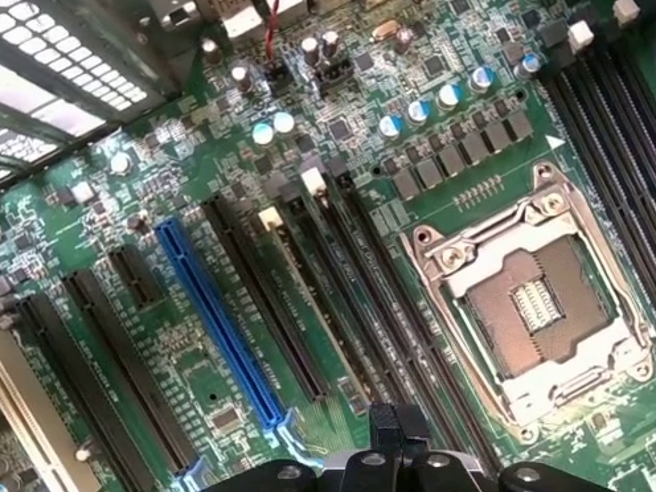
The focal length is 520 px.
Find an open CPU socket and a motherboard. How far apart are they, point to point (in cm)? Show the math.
Open CPU socket: pixel (533, 308), depth ≈ 21.5 cm
Motherboard: pixel (329, 200), depth ≈ 20.3 cm
Gap in the image plane ≈ 9.4 cm
Depth gap = 21.5 - 20.3 = 1.2 cm
Straight-line distance = sqrt(gap in the image plane^2 + depth gap^2) = sqrt(9.4^2 + 1.2^2) = 9.5 cm
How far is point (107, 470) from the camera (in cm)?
21.2
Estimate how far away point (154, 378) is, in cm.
21.1
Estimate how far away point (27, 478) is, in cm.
21.0
